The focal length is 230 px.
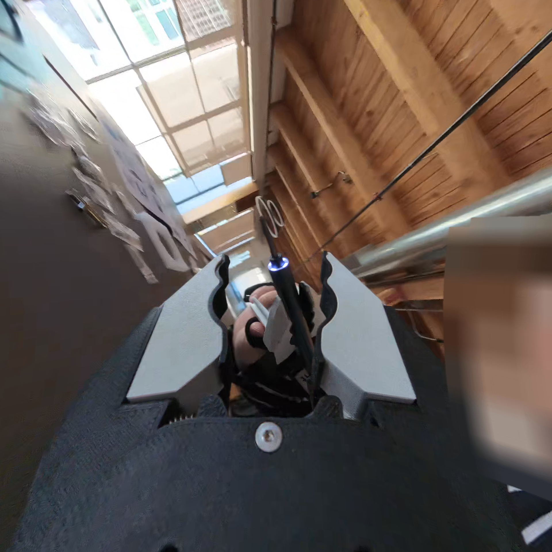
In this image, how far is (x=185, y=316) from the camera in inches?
3.44

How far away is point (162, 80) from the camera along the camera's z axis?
3481mm

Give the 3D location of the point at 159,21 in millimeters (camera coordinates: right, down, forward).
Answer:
(-1444, -3157, 2869)

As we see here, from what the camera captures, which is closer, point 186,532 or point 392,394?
point 186,532

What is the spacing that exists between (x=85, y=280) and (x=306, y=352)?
0.211 meters

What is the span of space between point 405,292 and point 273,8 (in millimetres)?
3758

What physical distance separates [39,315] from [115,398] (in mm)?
131

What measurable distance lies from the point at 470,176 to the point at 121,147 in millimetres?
2393

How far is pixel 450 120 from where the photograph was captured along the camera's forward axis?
1.906 m

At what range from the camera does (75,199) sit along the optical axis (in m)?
0.245

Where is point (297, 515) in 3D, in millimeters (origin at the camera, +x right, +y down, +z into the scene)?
(4, 42, 40)

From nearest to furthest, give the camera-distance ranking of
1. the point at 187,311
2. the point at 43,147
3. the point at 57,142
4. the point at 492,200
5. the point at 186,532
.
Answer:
the point at 186,532 → the point at 187,311 → the point at 43,147 → the point at 57,142 → the point at 492,200

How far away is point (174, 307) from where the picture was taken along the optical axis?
0.091 metres

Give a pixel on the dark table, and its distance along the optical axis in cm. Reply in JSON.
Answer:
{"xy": [44, 298], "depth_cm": 15.2}

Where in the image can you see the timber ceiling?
(418,119)

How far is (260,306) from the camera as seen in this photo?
227 millimetres

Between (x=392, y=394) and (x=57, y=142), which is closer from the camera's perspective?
(x=392, y=394)

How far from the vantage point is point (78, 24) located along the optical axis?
8.479ft

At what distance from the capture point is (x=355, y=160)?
3.158 meters

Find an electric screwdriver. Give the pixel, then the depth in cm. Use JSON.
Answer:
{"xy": [286, 295], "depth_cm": 18.4}
